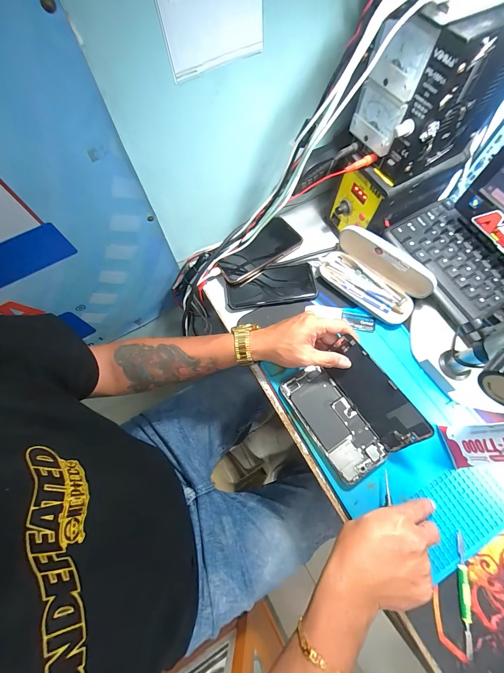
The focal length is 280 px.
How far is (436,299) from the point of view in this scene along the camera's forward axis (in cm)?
41.8

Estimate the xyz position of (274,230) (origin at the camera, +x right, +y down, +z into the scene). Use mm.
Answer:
(40, -194, 510)

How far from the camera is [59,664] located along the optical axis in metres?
0.180

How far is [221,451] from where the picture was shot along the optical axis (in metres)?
0.600

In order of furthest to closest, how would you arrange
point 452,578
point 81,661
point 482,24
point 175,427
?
point 175,427, point 452,578, point 482,24, point 81,661

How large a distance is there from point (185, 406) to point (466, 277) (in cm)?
53.9

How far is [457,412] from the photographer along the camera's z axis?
1.318 feet

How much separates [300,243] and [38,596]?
52.0 centimetres

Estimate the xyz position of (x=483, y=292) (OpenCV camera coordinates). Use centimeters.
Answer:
(33.8, -6.4, 40.6)

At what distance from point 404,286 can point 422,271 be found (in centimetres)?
4.9

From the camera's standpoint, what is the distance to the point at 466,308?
407mm

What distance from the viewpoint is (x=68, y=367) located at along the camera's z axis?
323 mm

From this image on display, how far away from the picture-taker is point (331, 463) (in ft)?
1.234

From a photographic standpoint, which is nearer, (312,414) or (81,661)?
(81,661)

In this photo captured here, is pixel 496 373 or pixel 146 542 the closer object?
pixel 496 373

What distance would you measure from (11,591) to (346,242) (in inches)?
20.55

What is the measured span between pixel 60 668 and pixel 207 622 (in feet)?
1.128

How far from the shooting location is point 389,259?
442 millimetres

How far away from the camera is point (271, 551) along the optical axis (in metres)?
0.468

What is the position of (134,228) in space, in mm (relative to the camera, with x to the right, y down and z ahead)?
(-163, -151, 388)

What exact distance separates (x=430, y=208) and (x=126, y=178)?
464mm

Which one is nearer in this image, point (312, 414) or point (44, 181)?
point (44, 181)

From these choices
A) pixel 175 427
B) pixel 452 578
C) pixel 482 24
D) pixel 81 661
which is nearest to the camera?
pixel 81 661
